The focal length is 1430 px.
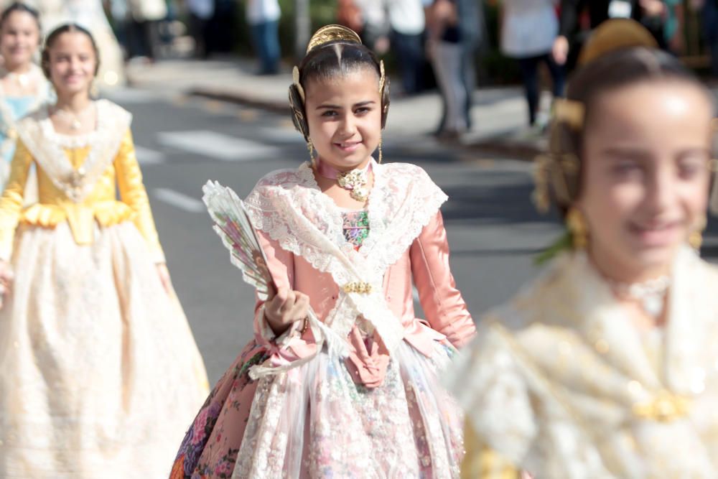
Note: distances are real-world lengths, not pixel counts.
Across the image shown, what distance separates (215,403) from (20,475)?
5.78 ft

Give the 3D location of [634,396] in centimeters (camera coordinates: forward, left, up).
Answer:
(250, -48, -28)

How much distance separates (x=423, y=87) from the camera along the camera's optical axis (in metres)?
20.1

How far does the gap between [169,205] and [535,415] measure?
10228 millimetres

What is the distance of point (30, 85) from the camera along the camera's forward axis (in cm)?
755

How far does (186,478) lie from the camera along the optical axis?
434cm

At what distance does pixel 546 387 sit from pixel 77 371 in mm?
3574

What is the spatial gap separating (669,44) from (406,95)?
15.7 feet

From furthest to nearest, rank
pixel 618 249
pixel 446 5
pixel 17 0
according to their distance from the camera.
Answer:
pixel 446 5
pixel 17 0
pixel 618 249

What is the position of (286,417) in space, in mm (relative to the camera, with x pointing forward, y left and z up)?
(4059, 205, -507)

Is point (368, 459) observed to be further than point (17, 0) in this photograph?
No

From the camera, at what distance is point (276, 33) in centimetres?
2450

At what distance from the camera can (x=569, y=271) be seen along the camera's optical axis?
2.62m

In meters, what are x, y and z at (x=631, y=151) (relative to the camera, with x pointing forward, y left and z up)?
(2.44, -0.47, 0.15)

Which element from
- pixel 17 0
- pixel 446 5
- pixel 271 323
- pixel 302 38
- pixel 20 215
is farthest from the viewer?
pixel 302 38

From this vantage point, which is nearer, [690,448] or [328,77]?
[690,448]

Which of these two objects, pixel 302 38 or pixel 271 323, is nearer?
pixel 271 323

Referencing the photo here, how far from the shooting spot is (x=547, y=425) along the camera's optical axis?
2.55 metres

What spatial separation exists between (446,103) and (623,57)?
13.6 m

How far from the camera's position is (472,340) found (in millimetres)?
2713

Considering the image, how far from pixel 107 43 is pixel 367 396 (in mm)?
9594

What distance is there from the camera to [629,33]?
2.62 metres

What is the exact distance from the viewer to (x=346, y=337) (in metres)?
4.16
